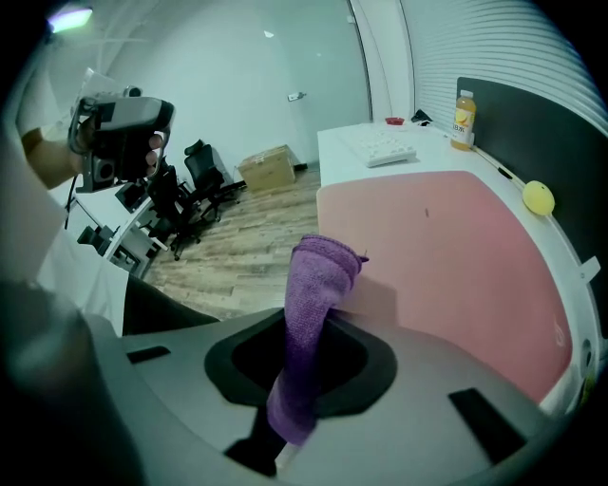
Where in the image can you see a purple cloth? If it isn't there, say "absent".
(319, 280)
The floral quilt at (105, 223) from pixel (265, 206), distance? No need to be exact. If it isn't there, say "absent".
absent
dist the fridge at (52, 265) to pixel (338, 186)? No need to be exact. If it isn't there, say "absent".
absent
